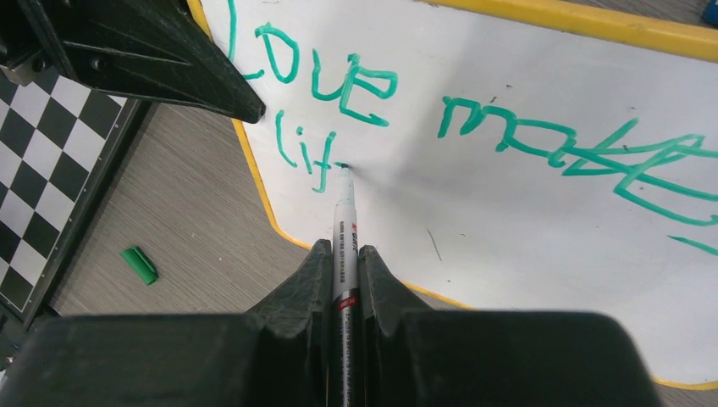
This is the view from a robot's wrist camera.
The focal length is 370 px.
Operator: Identify the one closer to the camera: the surface at x=575, y=21 or the surface at x=130, y=201.
Robot: surface at x=575, y=21
Operator: Please determine whether the surface at x=615, y=282 is closer to the camera than the surface at x=390, y=81.
Robot: No.
Operator: What's the distance from my viewpoint to the surface at x=367, y=47 in cm? No need to be exact. Number only.
Robot: 13
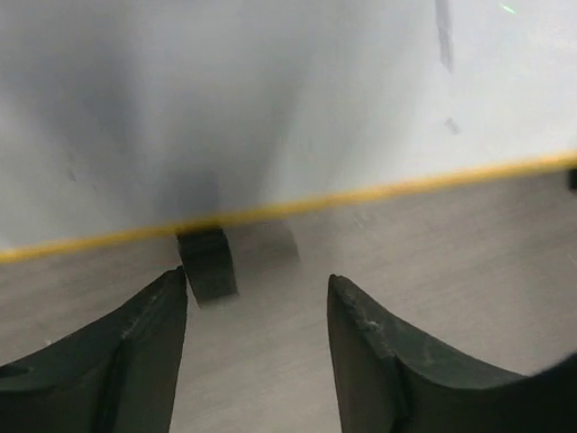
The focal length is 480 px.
Operator: Identify the one closer to the camera: the surface at x=345, y=356 or the surface at x=269, y=397.
Robot: surface at x=345, y=356
Operator: Please determine whether the surface at x=503, y=229 is closer to the camera than the surface at x=330, y=176.
Robot: No.
Operator: What's the distance from my viewpoint to the surface at x=54, y=166 in cm? No need to be exact. Number only.
Robot: 10
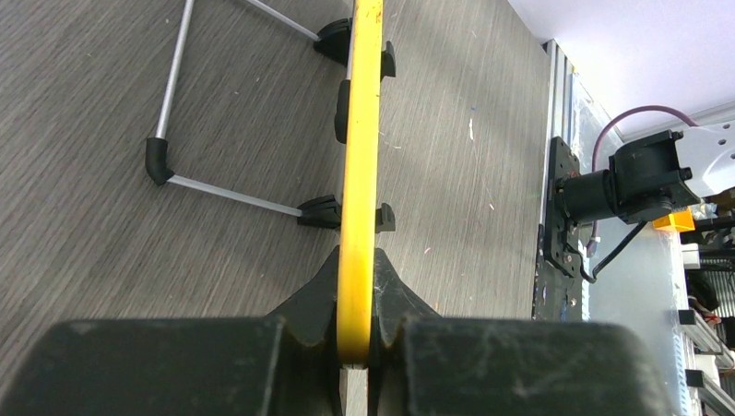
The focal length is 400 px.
Operator: Identify the one closer to the camera: the surface at x=274, y=223 or the surface at x=598, y=44.
Robot: surface at x=274, y=223
Operator: Please determine whether the surface at x=187, y=163 is closer to the camera than the surface at x=586, y=277.
Robot: Yes.
Operator: What's the distance from my viewpoint to the surface at x=397, y=213 in cm? No need to be exact. Number only.
Robot: 34
